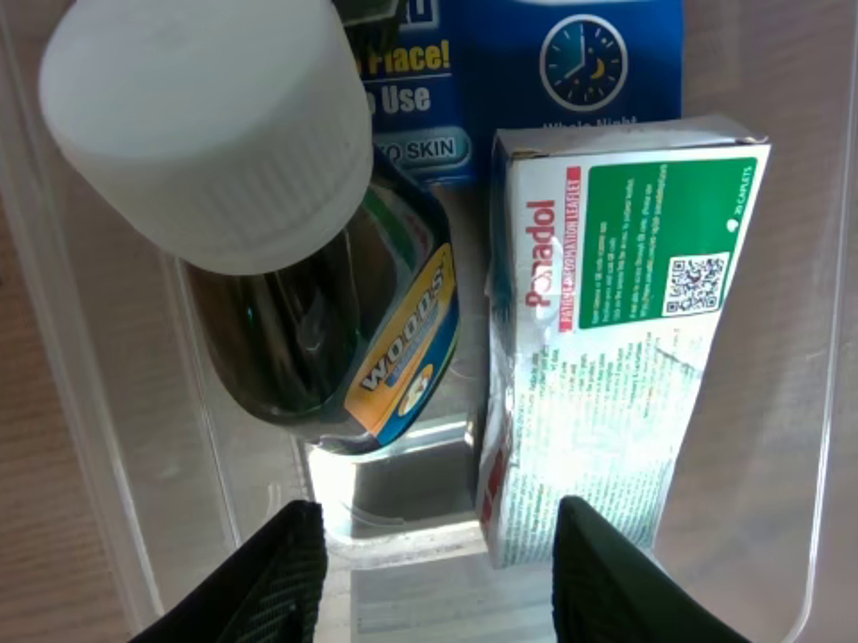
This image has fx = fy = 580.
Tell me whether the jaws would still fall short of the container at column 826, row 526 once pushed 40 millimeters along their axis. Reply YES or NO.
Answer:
YES
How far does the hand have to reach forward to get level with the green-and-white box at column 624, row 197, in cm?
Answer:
~4.1 centimeters
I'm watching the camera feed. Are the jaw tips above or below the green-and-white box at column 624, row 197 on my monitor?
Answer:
below
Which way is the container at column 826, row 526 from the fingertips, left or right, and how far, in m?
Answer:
right by 0.151 meters
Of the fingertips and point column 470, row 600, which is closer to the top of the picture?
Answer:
the fingertips
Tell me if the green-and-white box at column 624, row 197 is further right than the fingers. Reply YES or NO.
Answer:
YES
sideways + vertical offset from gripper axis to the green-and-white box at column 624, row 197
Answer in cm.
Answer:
right by 3.9 centimeters; up by 4.5 centimeters
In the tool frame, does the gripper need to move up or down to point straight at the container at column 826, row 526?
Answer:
down
